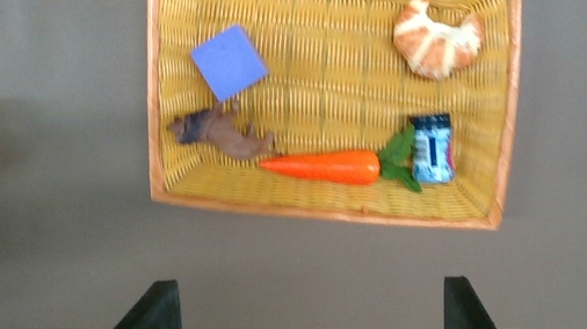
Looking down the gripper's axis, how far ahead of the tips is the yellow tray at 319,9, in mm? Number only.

390

